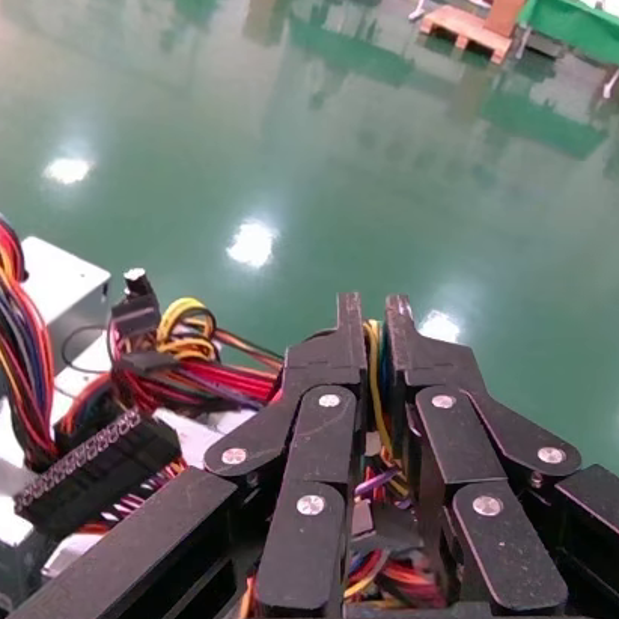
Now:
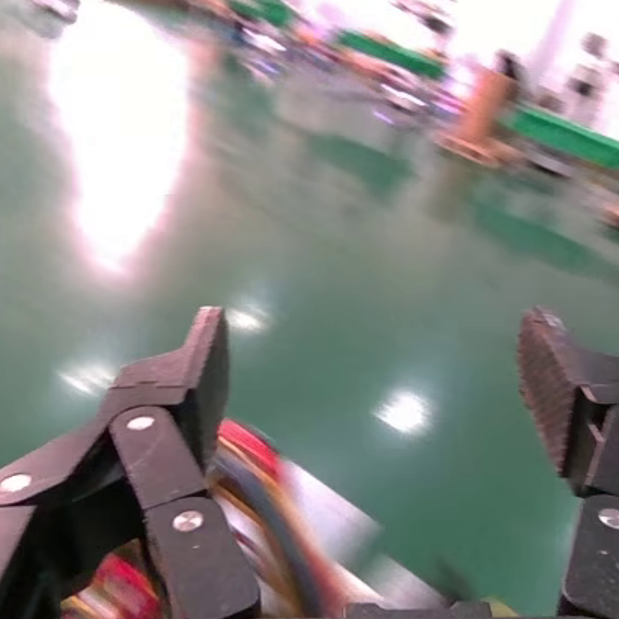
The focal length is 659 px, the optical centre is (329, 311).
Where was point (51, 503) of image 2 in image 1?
on the gripper
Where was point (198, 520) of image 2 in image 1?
on the gripper
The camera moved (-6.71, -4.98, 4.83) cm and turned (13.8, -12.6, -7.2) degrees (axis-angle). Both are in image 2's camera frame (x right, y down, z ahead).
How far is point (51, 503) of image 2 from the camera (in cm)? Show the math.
Match in image 1: it moves with the camera, so can't triangulate
Depth ≈ 9.6 cm
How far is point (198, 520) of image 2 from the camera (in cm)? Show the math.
Match in image 1: it moves with the camera, so can't triangulate
Depth ≈ 9.0 cm
